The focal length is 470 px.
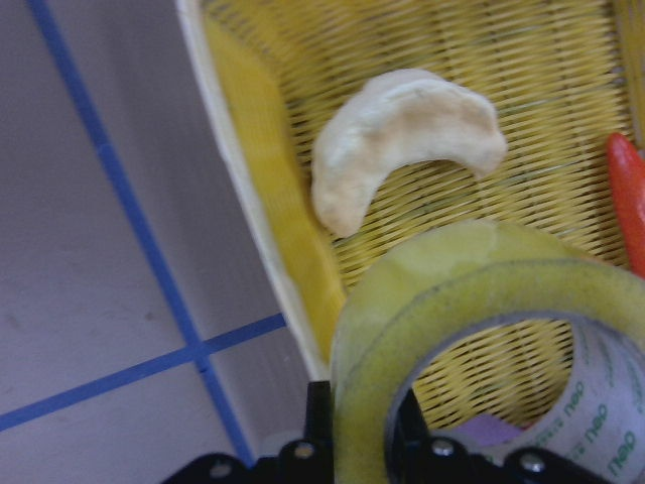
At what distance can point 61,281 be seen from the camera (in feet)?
0.921

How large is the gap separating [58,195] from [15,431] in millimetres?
154

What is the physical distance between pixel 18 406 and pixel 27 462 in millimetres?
39

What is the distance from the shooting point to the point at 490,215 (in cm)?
30.6

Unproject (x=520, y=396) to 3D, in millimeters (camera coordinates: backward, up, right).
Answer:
(-330, -109, 138)

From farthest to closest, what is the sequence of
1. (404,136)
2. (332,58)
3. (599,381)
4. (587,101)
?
(587,101) > (332,58) > (404,136) > (599,381)

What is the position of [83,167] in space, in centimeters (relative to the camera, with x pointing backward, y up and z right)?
(-27.1, 4.3, -14.0)

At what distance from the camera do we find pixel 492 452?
0.180m

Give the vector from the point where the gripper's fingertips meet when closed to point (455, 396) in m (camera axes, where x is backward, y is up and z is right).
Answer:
(-0.163, -0.049, 0.078)

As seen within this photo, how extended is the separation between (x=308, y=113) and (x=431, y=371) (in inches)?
7.38

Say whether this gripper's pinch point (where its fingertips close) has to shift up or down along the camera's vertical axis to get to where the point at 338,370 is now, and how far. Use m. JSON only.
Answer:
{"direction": "up", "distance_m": 0.018}

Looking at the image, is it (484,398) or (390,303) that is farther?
(484,398)

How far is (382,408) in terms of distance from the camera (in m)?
0.129

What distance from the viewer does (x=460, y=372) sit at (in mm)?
321

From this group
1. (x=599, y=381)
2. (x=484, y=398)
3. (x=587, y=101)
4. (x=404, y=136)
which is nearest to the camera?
(x=599, y=381)

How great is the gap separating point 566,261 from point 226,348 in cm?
23.0

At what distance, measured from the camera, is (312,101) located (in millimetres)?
279

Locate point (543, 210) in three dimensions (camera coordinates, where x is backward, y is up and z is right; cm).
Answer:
(-31.1, 2.1, 14.6)

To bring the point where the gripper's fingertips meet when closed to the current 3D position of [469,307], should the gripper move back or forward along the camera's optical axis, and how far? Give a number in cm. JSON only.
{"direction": "back", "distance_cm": 3.7}

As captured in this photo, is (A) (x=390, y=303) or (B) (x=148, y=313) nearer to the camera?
(A) (x=390, y=303)

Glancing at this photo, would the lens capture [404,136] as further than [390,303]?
Yes

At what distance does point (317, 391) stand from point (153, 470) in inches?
8.77

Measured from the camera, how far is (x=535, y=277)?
122mm

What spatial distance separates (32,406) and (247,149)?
0.217 meters

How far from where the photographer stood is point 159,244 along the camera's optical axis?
285mm

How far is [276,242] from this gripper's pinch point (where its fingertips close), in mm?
99

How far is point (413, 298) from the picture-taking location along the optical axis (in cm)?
12.7
